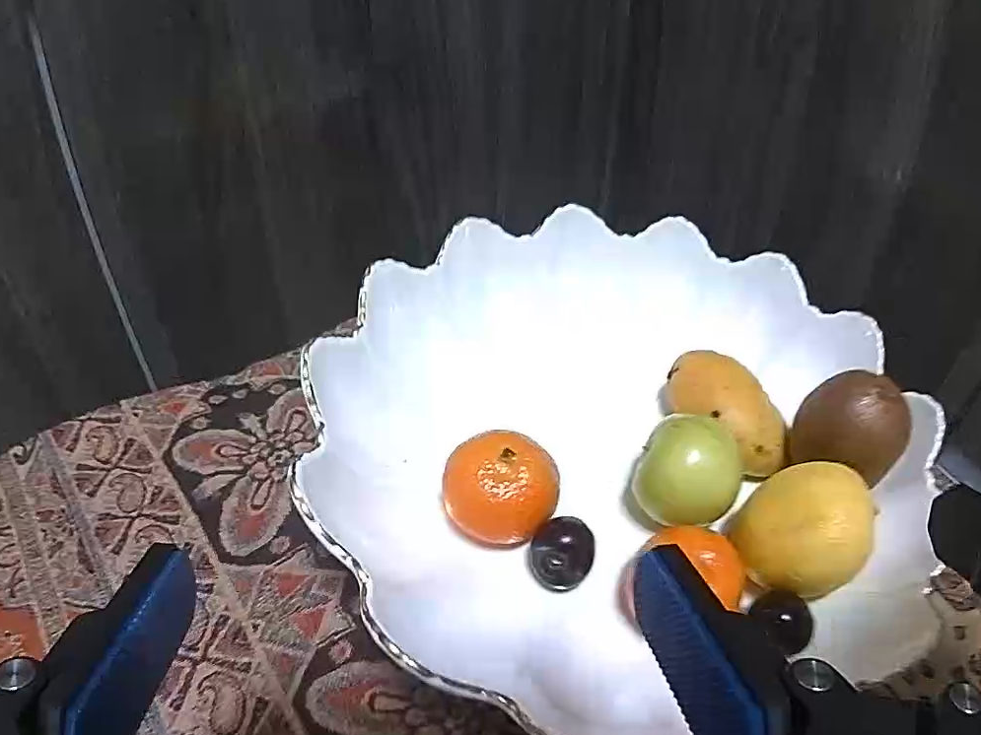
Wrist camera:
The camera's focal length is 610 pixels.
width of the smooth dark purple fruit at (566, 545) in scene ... 2.5 cm
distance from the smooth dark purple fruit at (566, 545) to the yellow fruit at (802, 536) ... 9.1 cm
